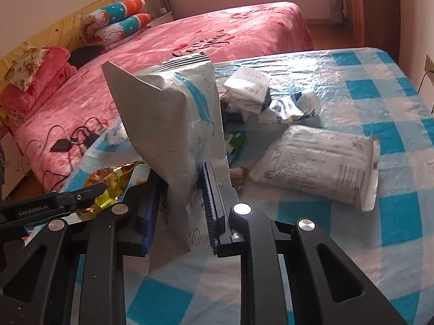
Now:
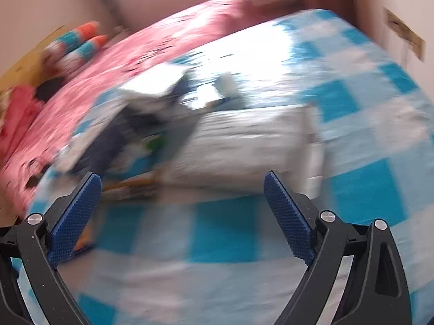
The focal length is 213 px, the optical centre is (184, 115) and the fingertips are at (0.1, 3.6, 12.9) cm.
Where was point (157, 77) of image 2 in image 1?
[254, 82]
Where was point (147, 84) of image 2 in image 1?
[250, 87]
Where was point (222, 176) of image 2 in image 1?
[311, 182]
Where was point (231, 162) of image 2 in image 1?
[317, 172]
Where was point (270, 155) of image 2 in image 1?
[347, 173]
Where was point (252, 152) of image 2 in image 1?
[334, 167]
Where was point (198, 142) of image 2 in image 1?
[288, 150]
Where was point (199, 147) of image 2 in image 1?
[289, 154]
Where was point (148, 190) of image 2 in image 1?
[238, 184]
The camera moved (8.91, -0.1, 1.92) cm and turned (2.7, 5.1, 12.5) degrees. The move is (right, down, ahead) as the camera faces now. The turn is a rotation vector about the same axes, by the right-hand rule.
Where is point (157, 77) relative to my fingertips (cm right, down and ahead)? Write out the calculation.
In image 1: (254, 82)
Lens distortion: small
Corrected for the turn = (254, 82) rotated by (-2.7, -5.1, -12.5) degrees = (226, 81)
Disparity in x = 226 - 157 = 69 px
Pixels from centre = 226 - 184 = 42 px
Depth = (focal length × move right - pixels from centre × move ahead) / disparity = (213 × 8.91 - 42 × 1.92) / 69 = (1897.83 - 80.64) / 69 = 1817.19 / 69 = 26.3 cm
Right of the camera ≈ -3.5 cm
Down from the camera ≈ -4.8 cm
From the fingertips = (right, down, depth) - fingertips = (-3.5, -4.8, 26.3) - (0.1, 3.6, 12.9) = (-3.6, -8.4, 13.4) cm
Is that point where the fingertips would close? no
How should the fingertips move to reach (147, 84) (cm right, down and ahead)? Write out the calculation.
In image 1: (250, 87)
Lens distortion: small
Corrected for the turn = (250, 87) rotated by (-2.7, -5.1, -12.5) degrees = (223, 86)
Disparity in x = 223 - 147 = 76 px
Pixels from centre = 223 - 184 = 39 px
Depth = (focal length × move right - pixels from centre × move ahead) / disparity = (213 × 8.91 - 39 × 1.92) / 76 = (1897.83 - 74.88) / 76 = 1822.95 / 76 = 24.0 cm
Right of the camera = (x - centre x) × depth / focal length = (147 - 184) × 24.0 / 213 = -4.2 cm
Down from the camera = (y - centre y) × depth / focal length = (84 - 115) × 24.0 / 213 = -3.5 cm
From the fingertips = (right, down, depth) - fingertips = (-4.2, -3.5, 24.0) - (0.1, 3.6, 12.9) = (-4.3, -7.1, 11.1) cm
Is that point where the fingertips would close? no
